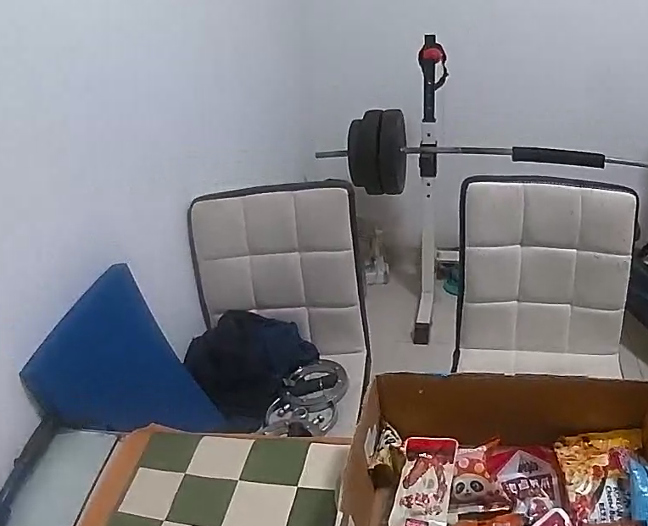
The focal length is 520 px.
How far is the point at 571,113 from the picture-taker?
195.2 centimetres

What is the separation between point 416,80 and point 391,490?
1.852m

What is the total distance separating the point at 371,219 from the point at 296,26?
3.135ft

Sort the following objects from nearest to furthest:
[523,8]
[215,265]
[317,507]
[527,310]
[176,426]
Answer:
[317,507] < [176,426] < [527,310] < [215,265] < [523,8]

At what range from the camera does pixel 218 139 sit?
139.3cm

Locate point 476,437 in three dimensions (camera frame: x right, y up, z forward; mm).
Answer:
(182, -209, 581)

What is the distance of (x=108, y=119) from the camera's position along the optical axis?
3.074 ft

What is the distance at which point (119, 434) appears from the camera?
72.7 cm

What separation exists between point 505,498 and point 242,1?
149.6 centimetres

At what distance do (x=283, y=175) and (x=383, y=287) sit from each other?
0.779 m

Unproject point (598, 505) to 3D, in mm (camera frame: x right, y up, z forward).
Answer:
(279, -242, 436)

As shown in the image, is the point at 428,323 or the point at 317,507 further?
the point at 428,323

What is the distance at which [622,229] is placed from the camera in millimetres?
1014

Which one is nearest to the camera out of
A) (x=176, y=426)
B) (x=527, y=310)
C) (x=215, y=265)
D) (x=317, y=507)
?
(x=317, y=507)

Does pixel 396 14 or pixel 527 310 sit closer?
pixel 527 310

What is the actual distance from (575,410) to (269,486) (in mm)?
384

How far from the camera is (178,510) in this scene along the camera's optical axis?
0.583 m

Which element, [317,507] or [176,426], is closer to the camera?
[317,507]

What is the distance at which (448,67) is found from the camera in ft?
6.574

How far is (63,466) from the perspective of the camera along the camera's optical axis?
0.685 metres

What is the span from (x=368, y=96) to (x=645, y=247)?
4.527 feet

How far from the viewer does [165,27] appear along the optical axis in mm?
1087

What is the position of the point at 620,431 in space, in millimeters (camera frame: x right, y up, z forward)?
(354, -192, 525)
